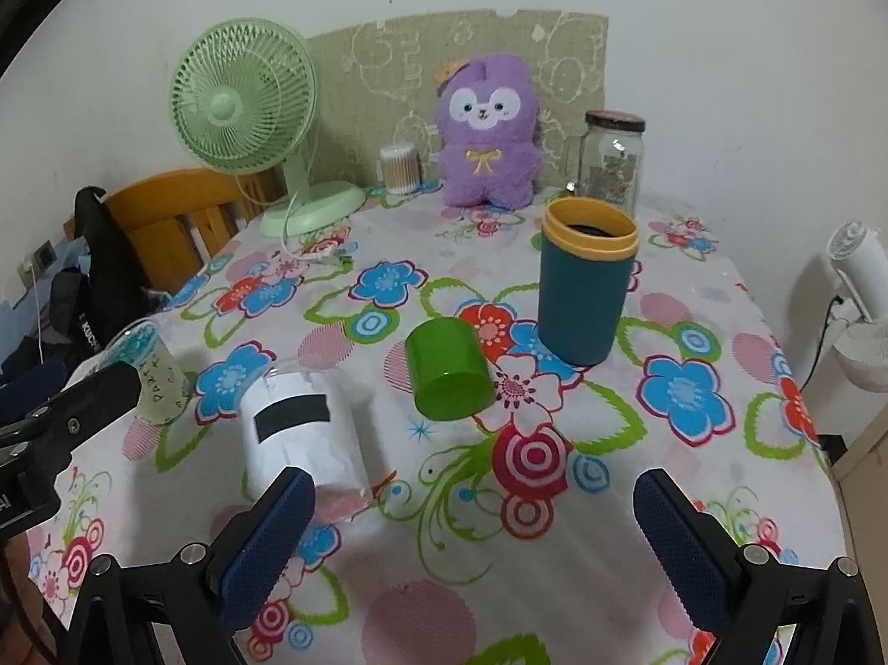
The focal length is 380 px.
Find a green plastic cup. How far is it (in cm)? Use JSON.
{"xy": [446, 366], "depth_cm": 22.3}
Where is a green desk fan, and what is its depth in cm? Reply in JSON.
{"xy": [246, 82], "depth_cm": 28.7}
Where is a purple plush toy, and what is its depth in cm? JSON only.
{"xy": [488, 104], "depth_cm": 40.8}
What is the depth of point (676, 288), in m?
0.35
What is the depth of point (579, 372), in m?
0.28
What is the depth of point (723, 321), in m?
0.31
